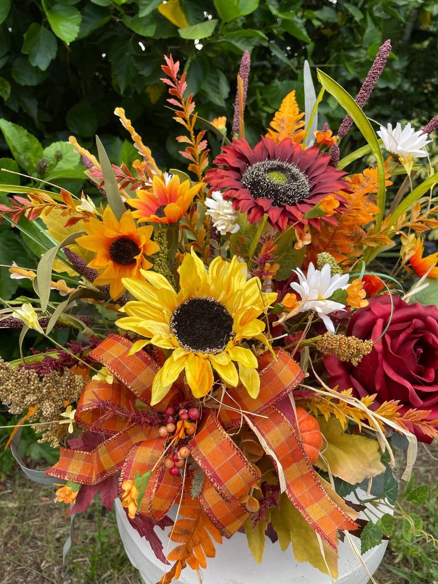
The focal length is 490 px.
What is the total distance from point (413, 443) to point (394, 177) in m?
1.01

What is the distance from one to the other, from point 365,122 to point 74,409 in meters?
0.43

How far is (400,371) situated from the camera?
1.60ft

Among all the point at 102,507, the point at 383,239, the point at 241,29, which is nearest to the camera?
the point at 383,239

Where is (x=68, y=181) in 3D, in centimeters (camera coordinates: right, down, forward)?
(-26, -19, 84)

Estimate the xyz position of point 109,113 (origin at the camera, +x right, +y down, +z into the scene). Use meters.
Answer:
(-0.24, -0.40, 1.10)

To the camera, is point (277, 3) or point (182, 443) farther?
point (277, 3)

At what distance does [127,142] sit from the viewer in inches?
30.2

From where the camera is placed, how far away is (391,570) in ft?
3.46

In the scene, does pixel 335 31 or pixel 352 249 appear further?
pixel 335 31

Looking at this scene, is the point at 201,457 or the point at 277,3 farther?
the point at 277,3

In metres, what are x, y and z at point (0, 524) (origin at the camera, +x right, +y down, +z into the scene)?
(-0.53, 0.57, 1.20)

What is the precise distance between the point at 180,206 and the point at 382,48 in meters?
0.26

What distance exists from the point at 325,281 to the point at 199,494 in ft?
0.75

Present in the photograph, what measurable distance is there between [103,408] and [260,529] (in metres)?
0.21

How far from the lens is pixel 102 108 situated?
43.1 inches

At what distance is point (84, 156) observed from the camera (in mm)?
572

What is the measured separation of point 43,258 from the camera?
1.47ft

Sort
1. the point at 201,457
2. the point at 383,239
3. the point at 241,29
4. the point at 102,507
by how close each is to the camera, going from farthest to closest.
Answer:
1. the point at 102,507
2. the point at 241,29
3. the point at 383,239
4. the point at 201,457

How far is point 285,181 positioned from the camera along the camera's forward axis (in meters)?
0.47

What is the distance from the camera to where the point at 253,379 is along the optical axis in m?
0.42

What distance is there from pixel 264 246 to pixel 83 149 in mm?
267

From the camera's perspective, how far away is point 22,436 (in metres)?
1.29
